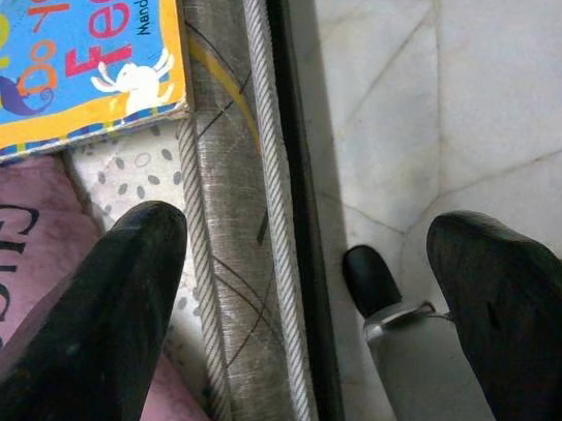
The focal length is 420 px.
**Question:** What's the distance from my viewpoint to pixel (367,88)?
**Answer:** 26 in.

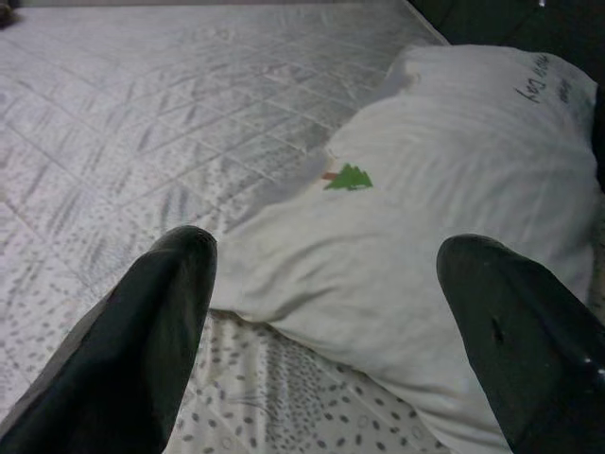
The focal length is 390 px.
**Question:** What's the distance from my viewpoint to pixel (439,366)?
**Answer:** 12 in.

